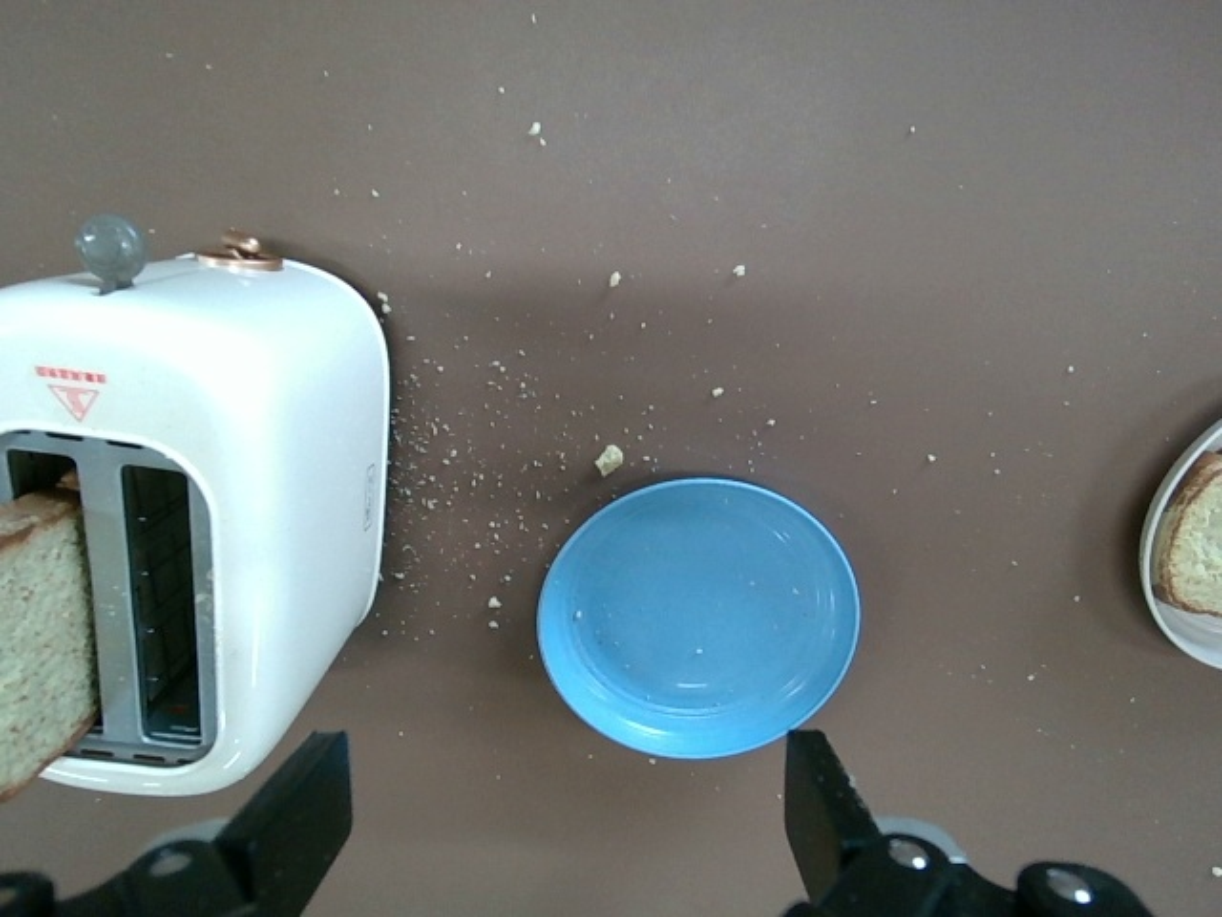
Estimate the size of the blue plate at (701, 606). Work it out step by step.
True size ≈ 19.7 cm
Edges: (539, 618), (858, 618)
Size in the image = 858 - 539 = 319 px
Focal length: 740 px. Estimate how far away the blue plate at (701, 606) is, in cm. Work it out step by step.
Distance from the camera = focal length * true size / size in the image = 740 * 19.7 / 319 = 45.7 cm
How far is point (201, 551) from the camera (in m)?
0.29
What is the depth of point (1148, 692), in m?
0.50
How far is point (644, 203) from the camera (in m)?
0.40
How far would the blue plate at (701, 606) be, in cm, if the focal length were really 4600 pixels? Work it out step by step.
Distance from the camera = focal length * true size / size in the image = 4600 * 19.7 / 319 = 284.1 cm
